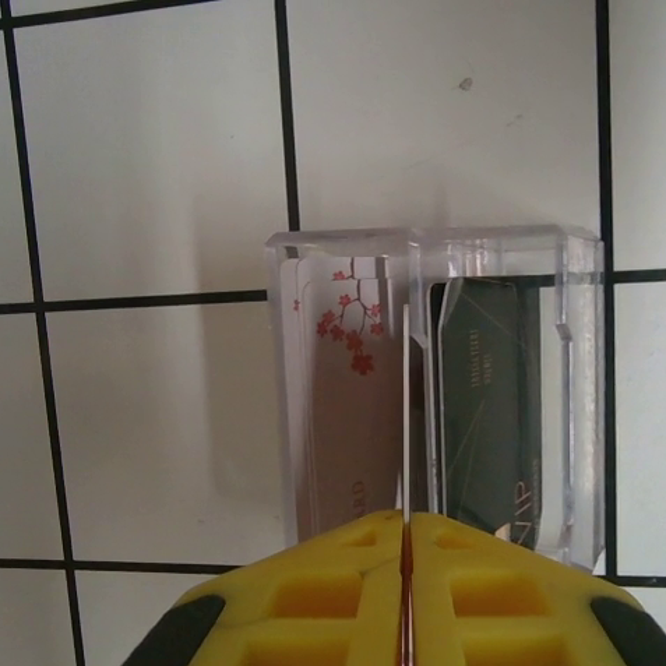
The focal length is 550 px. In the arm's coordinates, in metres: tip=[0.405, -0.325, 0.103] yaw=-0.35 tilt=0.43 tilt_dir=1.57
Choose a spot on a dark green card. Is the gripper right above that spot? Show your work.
Dark green card: pixel (493, 405)
Where the gripper would land: (430, 474)
Error right in the picture ~ 0.015 m
Error up in the picture ~ 0.013 m
Picture right, in the arm's axes = (cos(yaw), sin(yaw)) = (cos(-0.35), sin(-0.35)) = (0.939, -0.343)
Picture up, in the arm's axes = (-sin(yaw), cos(yaw)) = (0.343, 0.939)
Move = error right * picture right + error up * picture up = 0.015 * (0.939, -0.343) + 0.013 * (0.343, 0.939) = (0.019, 0.007) m
New position = tip + move = (0.405, -0.325) + (0.019, 0.007) = (0.424, -0.318) m
Distance to move = sqrt(0.019**2 + 0.007**2) = 0.02025 m
Lined up (within 0.02 m)? 0.02025 >= 0.02, so no
